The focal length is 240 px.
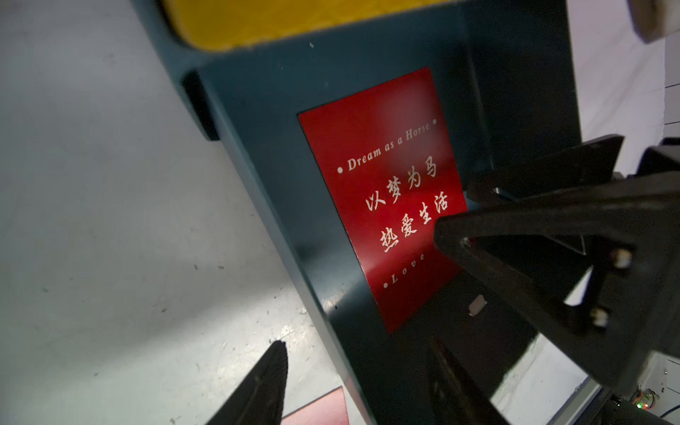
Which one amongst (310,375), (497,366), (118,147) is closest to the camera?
(118,147)

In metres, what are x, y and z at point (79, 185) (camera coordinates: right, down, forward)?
(-0.104, -0.010, 0.091)

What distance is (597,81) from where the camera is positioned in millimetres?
281

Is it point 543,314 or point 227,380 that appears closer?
point 543,314

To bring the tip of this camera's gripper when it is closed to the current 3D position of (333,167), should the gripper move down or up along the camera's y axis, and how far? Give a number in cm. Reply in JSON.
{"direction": "up", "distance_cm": 7.4}

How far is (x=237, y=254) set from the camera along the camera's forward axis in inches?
4.63

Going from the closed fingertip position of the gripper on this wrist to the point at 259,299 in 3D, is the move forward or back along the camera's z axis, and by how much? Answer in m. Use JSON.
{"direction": "forward", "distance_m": 0.029}

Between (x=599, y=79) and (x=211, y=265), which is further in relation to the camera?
(x=599, y=79)

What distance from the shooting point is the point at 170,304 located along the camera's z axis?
0.349 feet

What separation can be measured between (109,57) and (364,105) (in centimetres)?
11.1

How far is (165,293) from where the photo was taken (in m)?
0.105

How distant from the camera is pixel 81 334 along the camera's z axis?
0.308 feet

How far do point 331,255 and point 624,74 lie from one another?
45.7 cm

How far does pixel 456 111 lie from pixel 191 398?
8.81 inches

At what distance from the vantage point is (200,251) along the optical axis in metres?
0.110

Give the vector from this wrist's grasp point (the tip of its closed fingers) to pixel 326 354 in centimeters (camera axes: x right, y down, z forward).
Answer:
(-1.5, 2.9, 4.8)

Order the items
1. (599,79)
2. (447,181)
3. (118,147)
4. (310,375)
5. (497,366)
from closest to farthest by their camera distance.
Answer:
1. (118,147)
2. (497,366)
3. (310,375)
4. (447,181)
5. (599,79)

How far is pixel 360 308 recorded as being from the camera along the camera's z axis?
14.7cm

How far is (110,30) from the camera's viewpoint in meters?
0.092

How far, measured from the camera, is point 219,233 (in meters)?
0.113

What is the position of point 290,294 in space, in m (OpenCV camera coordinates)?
(-0.033, 0.042, 0.131)

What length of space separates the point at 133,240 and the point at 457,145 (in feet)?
0.640

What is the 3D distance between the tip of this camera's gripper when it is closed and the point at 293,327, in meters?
0.051

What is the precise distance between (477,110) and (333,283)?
163 mm

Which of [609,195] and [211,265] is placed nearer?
[609,195]

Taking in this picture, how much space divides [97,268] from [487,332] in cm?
18.8

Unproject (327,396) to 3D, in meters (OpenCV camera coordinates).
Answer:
(-0.015, 0.104, 0.145)
